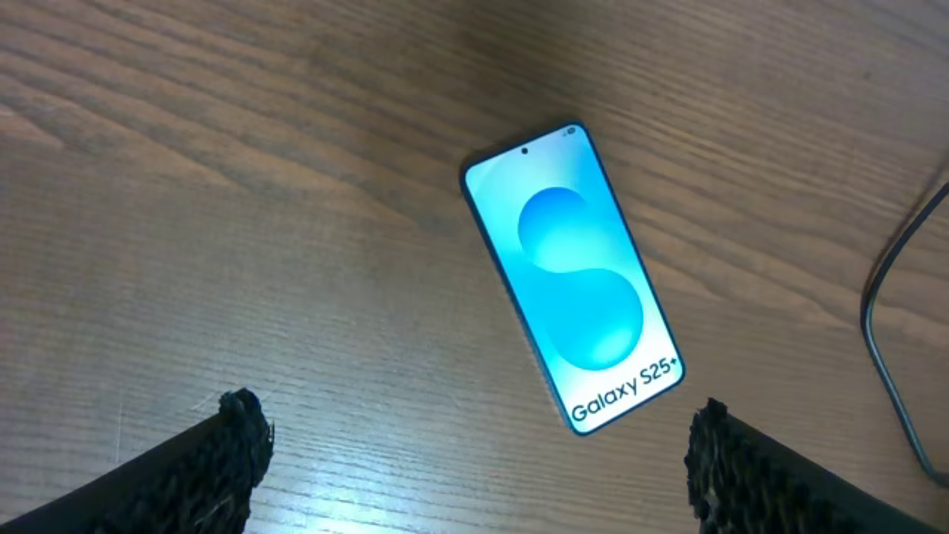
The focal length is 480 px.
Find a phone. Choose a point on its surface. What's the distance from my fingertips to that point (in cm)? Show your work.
Where the fingertips would meet: at (473, 438), depth ≈ 9.5 cm
Phone: at (536, 186), depth ≈ 25.3 cm
Ahead = object depth - fingertip depth = 25.3 - 9.5 = 15.8 cm
Right of the fingertips ≈ 3.1 cm
Down from the fingertips ≈ -7.6 cm
Distance = √(ahead² + right² + down²) = √(15.8² + 3.1² + (-7.6)²) = 17.8 cm
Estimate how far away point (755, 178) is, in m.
0.29
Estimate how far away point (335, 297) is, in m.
0.24
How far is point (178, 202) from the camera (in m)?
0.23
